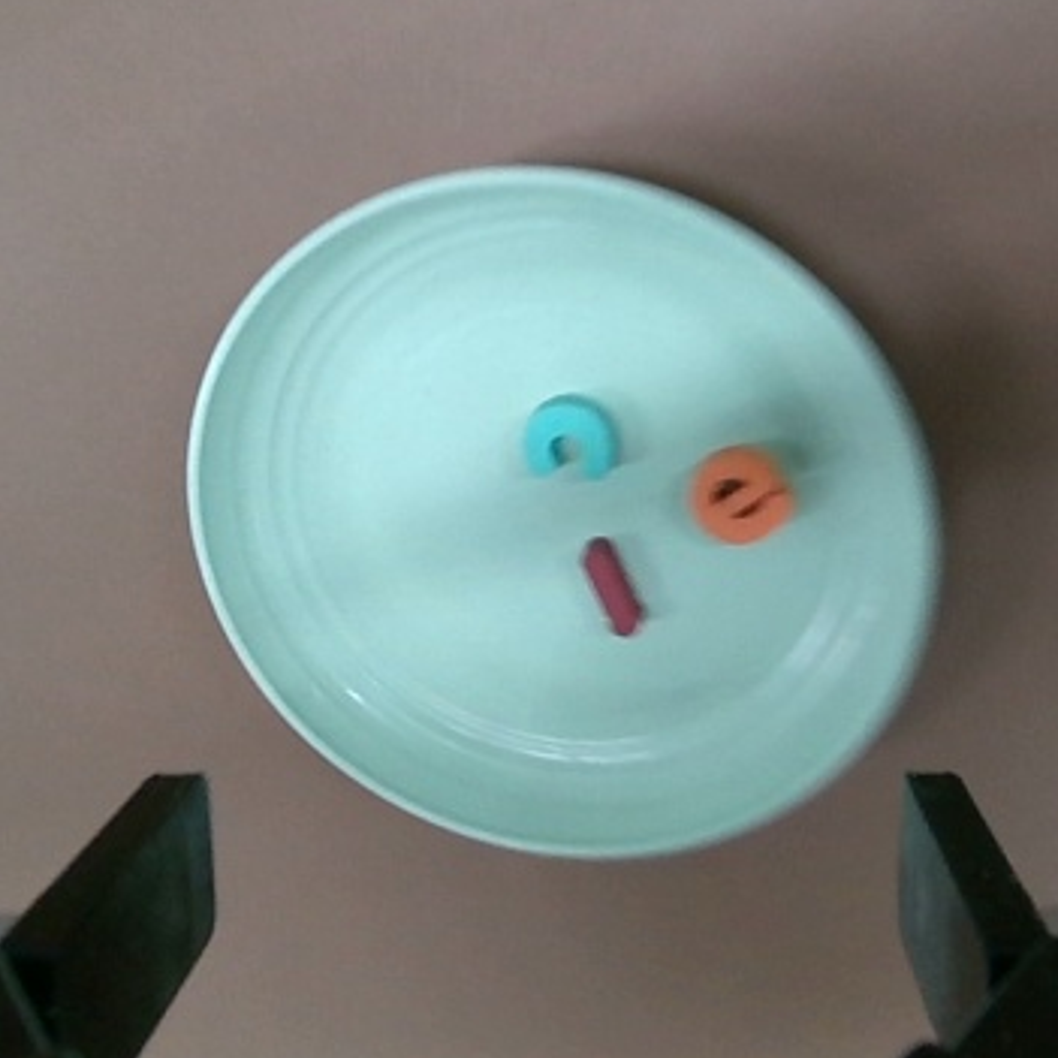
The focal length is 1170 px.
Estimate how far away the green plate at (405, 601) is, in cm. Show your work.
Physical size ≈ 19.4 cm
Edges: (191, 512), (935, 512)
Size in the image = 935 - 191 = 744 px
Depth = focal length × physical size / size in the image = 1170 × 19.4 / 744 = 30.5 cm
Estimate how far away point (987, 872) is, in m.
0.12
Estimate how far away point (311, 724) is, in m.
0.33
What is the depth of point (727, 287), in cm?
28.3
